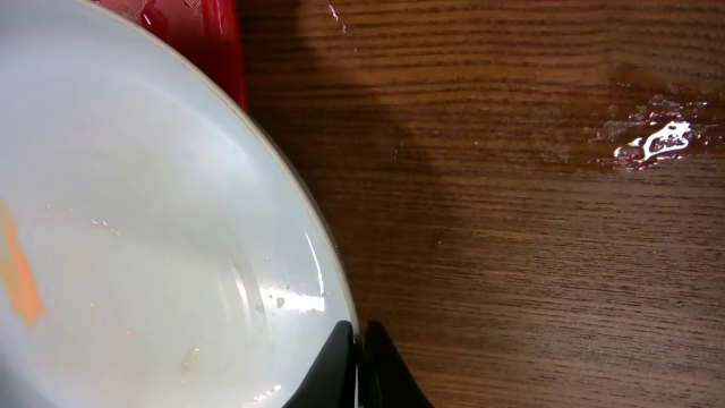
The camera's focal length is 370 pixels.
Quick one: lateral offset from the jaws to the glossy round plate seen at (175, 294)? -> 5.9 centimeters left.
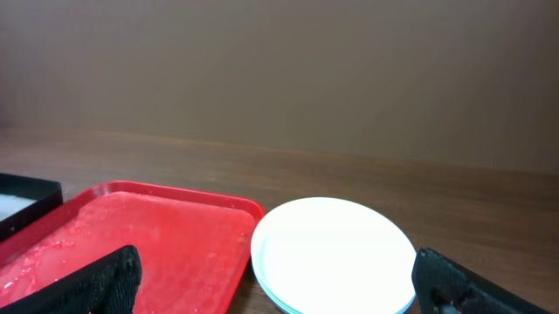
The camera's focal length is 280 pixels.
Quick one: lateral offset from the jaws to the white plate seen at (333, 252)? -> 6.8 centimeters right.
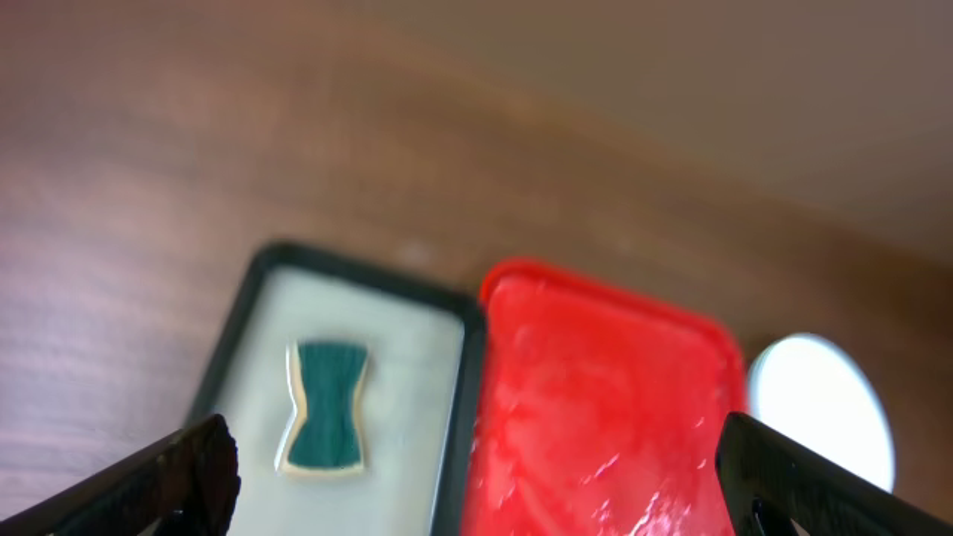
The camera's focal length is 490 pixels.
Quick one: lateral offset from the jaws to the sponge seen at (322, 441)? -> 10.3 centimeters left.
